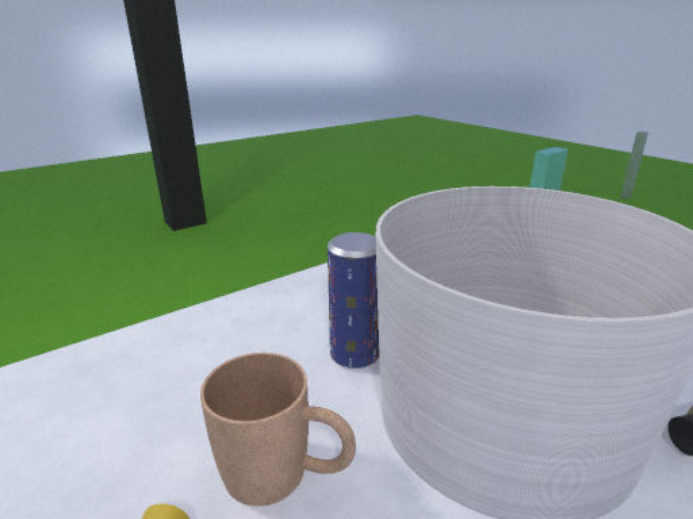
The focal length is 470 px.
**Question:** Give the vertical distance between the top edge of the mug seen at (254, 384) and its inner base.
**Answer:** 0.084 m

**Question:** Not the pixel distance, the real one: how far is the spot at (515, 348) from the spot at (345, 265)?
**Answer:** 0.196 m

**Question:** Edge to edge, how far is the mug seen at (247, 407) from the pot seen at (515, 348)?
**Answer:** 0.045 m

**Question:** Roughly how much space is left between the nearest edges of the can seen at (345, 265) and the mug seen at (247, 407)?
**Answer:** 0.101 m

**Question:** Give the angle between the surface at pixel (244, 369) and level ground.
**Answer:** 90°

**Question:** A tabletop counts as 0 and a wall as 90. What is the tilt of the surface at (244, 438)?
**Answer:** 89°

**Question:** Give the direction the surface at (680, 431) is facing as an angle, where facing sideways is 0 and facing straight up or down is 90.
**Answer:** 0°

